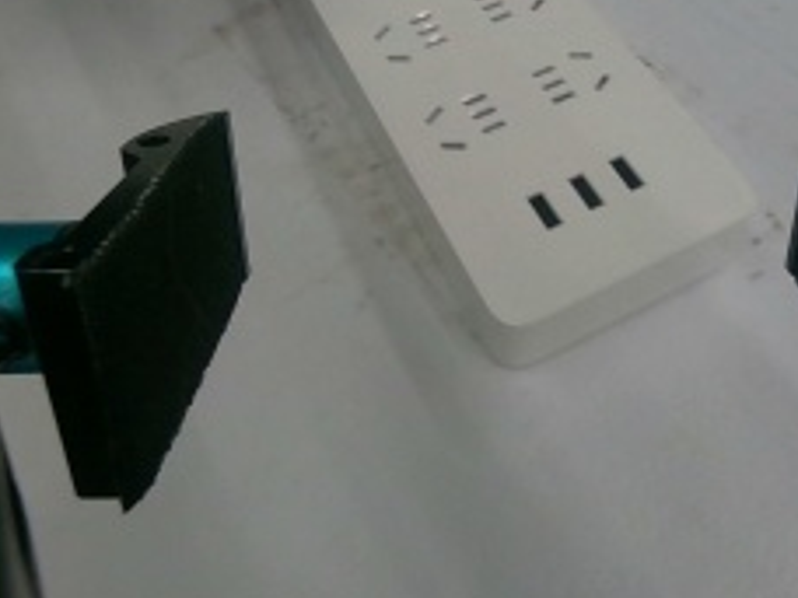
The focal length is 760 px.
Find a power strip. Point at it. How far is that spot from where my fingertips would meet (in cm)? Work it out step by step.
Where the fingertips would meet: pixel (517, 243), depth: about 11.2 cm
Power strip: pixel (586, 201), depth: about 21.8 cm
Forward = object depth - fingertip depth = 21.8 - 11.2 = 10.6 cm
Right of the fingertips: about 2.8 cm
Down from the fingertips: about -0.6 cm
Distance = sqrt(forward^2 + right^2 + down^2) = sqrt(10.6^2 + 2.8^2 + (-0.6)^2) = 11.0 cm
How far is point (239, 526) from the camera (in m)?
0.202
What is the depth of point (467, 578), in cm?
19.2
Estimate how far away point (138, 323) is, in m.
0.082
